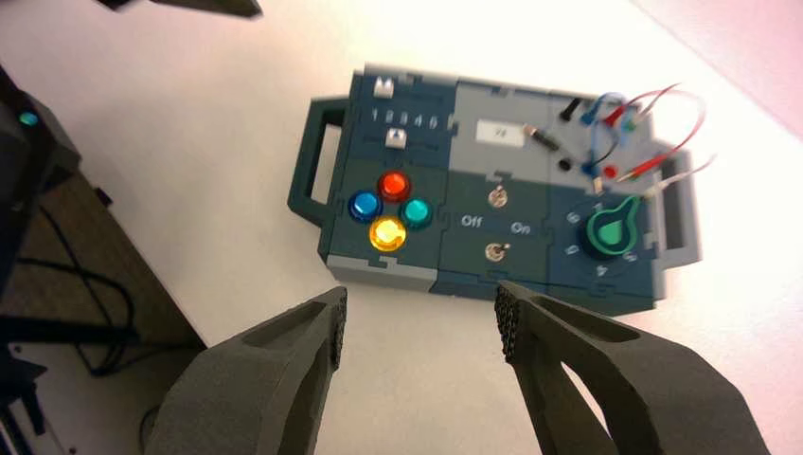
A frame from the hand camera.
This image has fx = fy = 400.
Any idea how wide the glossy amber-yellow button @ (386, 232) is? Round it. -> 3 centimetres.
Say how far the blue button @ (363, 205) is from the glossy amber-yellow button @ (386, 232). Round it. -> 3 centimetres.
